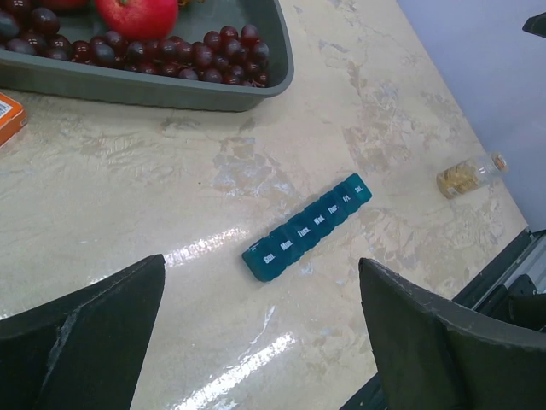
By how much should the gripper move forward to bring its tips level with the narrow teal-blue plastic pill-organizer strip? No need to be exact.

13cm in the pointing direction.

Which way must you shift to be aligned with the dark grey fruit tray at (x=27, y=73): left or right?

For the dark grey fruit tray, it's left.

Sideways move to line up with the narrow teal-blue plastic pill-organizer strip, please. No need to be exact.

Close to 2cm to the right.

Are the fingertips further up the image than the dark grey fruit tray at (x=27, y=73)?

No.

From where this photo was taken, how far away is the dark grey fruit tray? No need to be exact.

I'd say 27cm.

